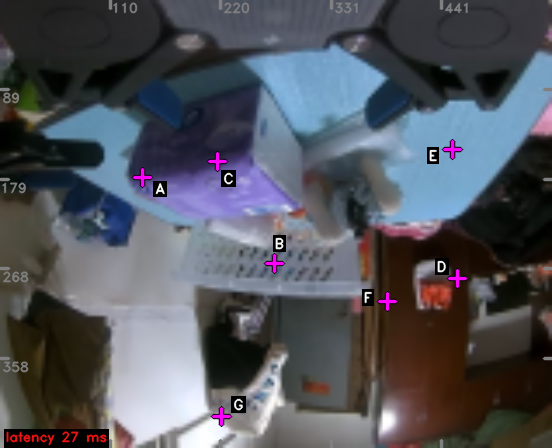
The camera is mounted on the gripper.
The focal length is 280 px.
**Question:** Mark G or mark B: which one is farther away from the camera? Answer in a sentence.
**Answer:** Depth comparison of mark G and mark B: the farther is mark G.

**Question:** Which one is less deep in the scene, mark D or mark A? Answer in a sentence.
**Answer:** Of mark D and mark A, the shallower in depth is mark A.

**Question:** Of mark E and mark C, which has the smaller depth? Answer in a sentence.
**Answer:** Measured from the camera, the closer of mark E and mark C is mark C.

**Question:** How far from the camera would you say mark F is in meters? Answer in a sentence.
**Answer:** Along the camera's viewing axis, mark F is 2.36 m out.

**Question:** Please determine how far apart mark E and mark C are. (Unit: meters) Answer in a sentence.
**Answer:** The actual distance between mark E and mark C is close to 0.23 m.

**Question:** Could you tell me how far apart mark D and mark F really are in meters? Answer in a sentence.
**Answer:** The direct distance between mark D and mark F works out to 0.70 m.

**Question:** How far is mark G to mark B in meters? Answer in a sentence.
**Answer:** Taking depth into account, mark G and mark B are 1.58 m apart.

